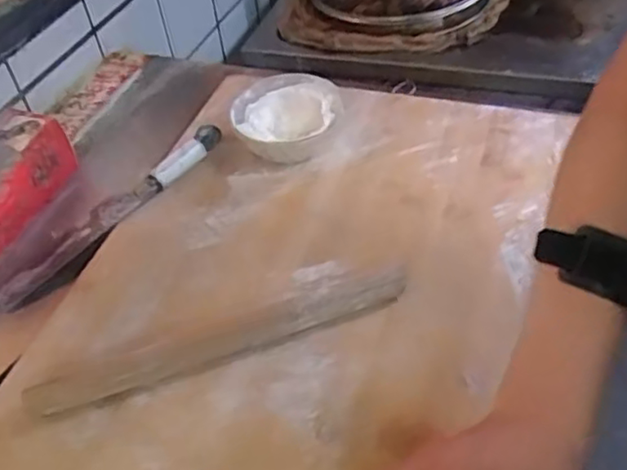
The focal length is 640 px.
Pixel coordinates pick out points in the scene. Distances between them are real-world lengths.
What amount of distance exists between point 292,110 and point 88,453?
396 mm

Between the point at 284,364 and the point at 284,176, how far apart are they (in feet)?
0.722

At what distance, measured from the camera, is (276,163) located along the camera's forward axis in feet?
2.194

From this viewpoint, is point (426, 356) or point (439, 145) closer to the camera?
point (426, 356)

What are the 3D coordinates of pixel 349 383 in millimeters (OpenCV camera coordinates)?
(28, 116, 508)

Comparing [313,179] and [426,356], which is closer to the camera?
[426,356]

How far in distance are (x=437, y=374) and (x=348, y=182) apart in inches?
9.08

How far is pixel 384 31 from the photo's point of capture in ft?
3.186

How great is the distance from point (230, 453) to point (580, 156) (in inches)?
12.34

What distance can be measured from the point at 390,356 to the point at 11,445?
0.301 metres

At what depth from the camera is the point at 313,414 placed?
0.489 meters

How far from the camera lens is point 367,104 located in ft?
2.401

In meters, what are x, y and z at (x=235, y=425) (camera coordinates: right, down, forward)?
(-0.060, 0.145, 0.489)

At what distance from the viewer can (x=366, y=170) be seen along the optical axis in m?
0.670

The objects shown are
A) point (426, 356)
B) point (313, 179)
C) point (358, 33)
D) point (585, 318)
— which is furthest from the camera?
point (358, 33)

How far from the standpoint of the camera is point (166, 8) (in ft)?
3.057

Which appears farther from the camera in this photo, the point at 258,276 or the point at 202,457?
the point at 258,276

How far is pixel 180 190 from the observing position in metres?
0.657

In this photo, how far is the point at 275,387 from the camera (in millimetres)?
509

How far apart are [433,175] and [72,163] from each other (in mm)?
399

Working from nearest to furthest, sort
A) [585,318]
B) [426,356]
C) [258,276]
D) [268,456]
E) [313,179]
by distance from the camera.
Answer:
[585,318] → [268,456] → [426,356] → [258,276] → [313,179]

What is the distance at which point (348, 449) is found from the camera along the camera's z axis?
46.8cm

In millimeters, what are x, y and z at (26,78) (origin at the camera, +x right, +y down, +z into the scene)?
(-328, -179, 718)
